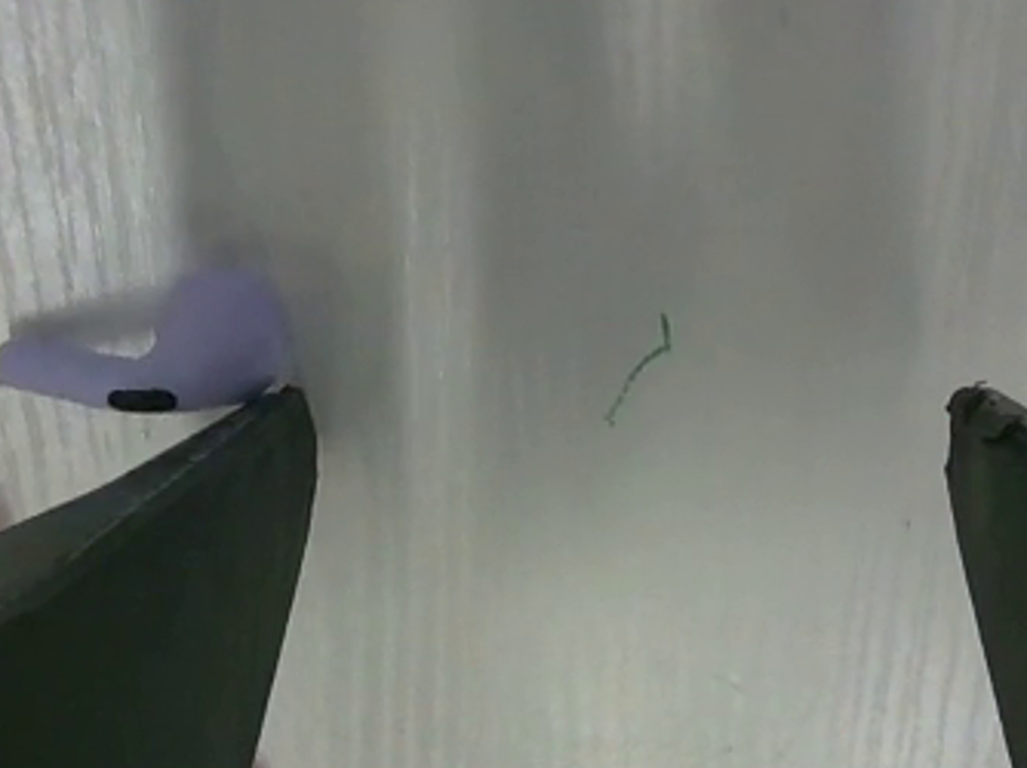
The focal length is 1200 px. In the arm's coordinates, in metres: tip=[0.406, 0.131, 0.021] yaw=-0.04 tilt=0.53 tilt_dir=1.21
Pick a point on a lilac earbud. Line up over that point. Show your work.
Lilac earbud: pixel (222, 348)
Where the gripper would land: (613, 374)
Gap right in the picture: about -0.048 m
Gap up in the picture: about 0.009 m
Picture right, in the arm's axes = (cos(yaw), sin(yaw)) = (cos(-0.04), sin(-0.04)) = (0.999, -0.040)
Picture up, in the arm's axes = (-sin(yaw), cos(yaw)) = (0.040, 0.999)
Move = gap right * picture right + gap up * picture up = -0.048 * (0.999, -0.040) + 0.009 * (0.040, 0.999) = (-0.048, 0.011) m
New position = tip + move = (0.406, 0.131) + (-0.048, 0.011) = (0.358, 0.142) m
Distance to move = sqrt((-0.048)^2 + 0.011^2) = 0.049 m
Lined up to begin with (within 0.02 m)? 0.049 >= 0.02, so no
